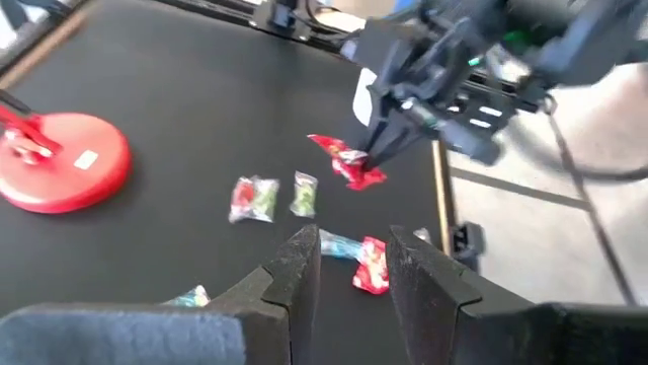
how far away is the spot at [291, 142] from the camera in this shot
55.8 centimetres.

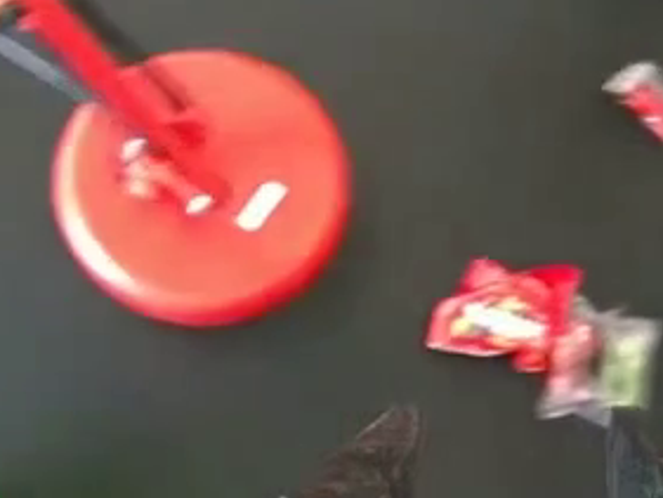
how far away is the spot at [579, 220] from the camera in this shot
46.0 centimetres.

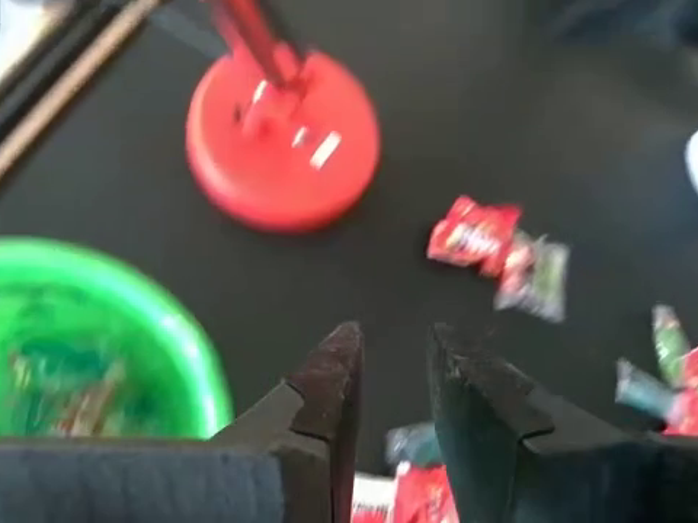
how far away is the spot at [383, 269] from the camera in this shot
38.2 centimetres.

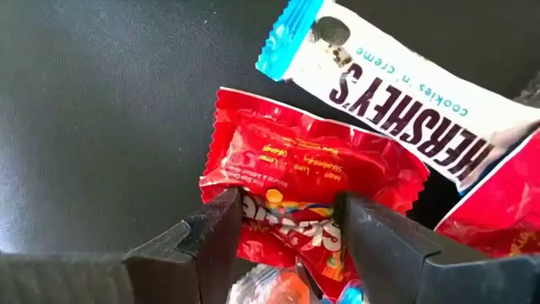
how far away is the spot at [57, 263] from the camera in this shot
3.4 centimetres.

